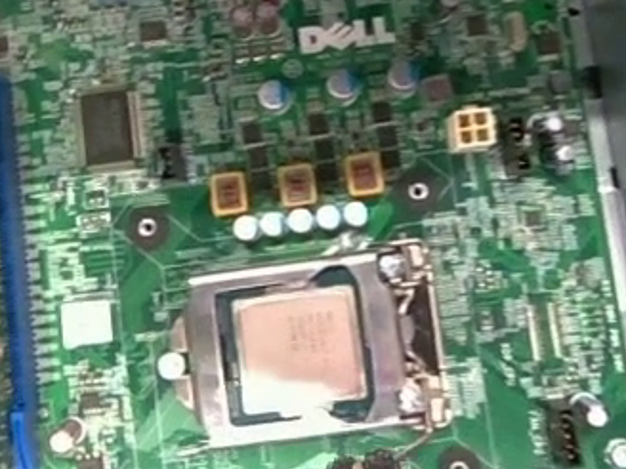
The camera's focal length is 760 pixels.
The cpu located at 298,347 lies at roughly 8.0 inches from the camera.
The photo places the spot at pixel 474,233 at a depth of 8.2 inches.
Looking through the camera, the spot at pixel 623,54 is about 7.8 inches away.
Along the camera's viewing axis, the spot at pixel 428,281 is 8.1 inches out.
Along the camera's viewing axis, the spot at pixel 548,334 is 8.2 inches out.
